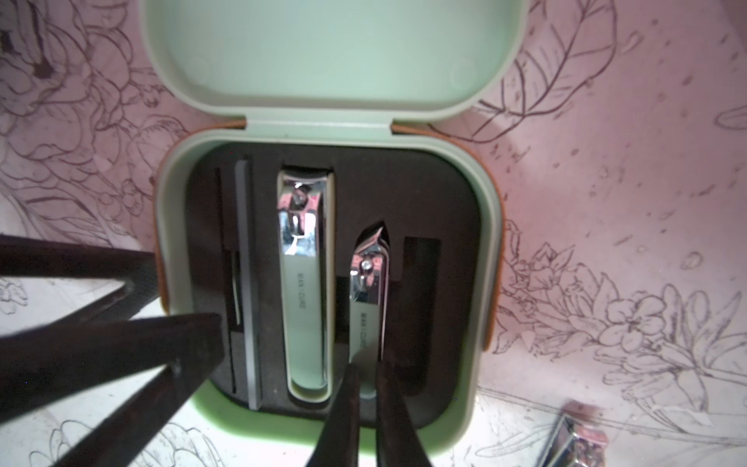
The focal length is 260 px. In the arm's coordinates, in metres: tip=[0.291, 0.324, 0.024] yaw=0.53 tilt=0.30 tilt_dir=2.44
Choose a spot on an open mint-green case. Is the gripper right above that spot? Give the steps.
Open mint-green case: pixel (489, 242)
Where the gripper would land: (369, 376)
Error right in the image ≈ 0.035 m
Error up in the image ≈ 0.050 m
Image right, in the arm's axes = (cos(yaw), sin(yaw)) = (cos(0.53), sin(0.53)) = (0.863, 0.506)
Image up, in the arm's axes = (-sin(yaw), cos(yaw)) = (-0.506, 0.863)
Move = error right × image right + error up × image up = 0.035 × (0.863, 0.506) + 0.050 × (-0.506, 0.863) = (0.005, 0.061) m
New position = tip + move = (0.291, 0.324) + (0.005, 0.061) = (0.296, 0.385) m
Length of the move = √(0.005² + 0.061²) = 0.061 m
Lined up (within 0.02 m)? 0.061 ≥ 0.02, so no
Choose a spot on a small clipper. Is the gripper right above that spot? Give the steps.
Small clipper: pixel (370, 291)
Where the gripper would land: (369, 376)
Error right in the image ≈ 0.000 m
Error up in the image ≈ 0.032 m
Image right, in the arm's axes = (cos(yaw), sin(yaw)) = (cos(0.53), sin(0.53)) = (0.863, 0.506)
Image up, in the arm's axes = (-sin(yaw), cos(yaw)) = (-0.506, 0.863)
Move = error right × image right + error up × image up = 0.000 × (0.863, 0.506) + 0.032 × (-0.506, 0.863) = (-0.016, 0.028) m
New position = tip + move = (0.291, 0.324) + (-0.016, 0.028) = (0.275, 0.352) m
Length of the move = √((-0.016)² + 0.028²) = 0.032 m
Lined up (within 0.02 m)? 0.032 ≥ 0.02, so no
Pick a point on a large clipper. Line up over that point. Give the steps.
Large clipper: pixel (307, 291)
Where the gripper would land: (369, 376)
Error right in the image ≈ -0.021 m
Error up in the image ≈ 0.031 m
Image right, in the arm's axes = (cos(yaw), sin(yaw)) = (cos(0.53), sin(0.53)) = (0.863, 0.506)
Image up, in the arm's axes = (-sin(yaw), cos(yaw)) = (-0.506, 0.863)
Move = error right × image right + error up × image up = -0.021 × (0.863, 0.506) + 0.031 × (-0.506, 0.863) = (-0.034, 0.016) m
New position = tip + move = (0.291, 0.324) + (-0.034, 0.016) = (0.257, 0.340) m
Length of the move = √((-0.034)² + 0.016²) = 0.038 m
Lined up before the move (within 0.02 m)? 0.038 ≥ 0.02, so no
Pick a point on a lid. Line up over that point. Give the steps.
Lid: pixel (335, 53)
Where the gripper would land: (369, 376)
Error right in the image ≈ -0.012 m
Error up in the image ≈ 0.102 m
Image right, in the arm's axes = (cos(yaw), sin(yaw)) = (cos(0.53), sin(0.53)) = (0.863, 0.506)
Image up, in the arm's axes = (-sin(yaw), cos(yaw)) = (-0.506, 0.863)
Move = error right × image right + error up × image up = -0.012 × (0.863, 0.506) + 0.102 × (-0.506, 0.863) = (-0.062, 0.082) m
New position = tip + move = (0.291, 0.324) + (-0.062, 0.082) = (0.229, 0.406) m
Length of the move = √((-0.062)² + 0.082²) = 0.103 m
Lined up before the move (within 0.02 m)? 0.103 ≥ 0.02, so no
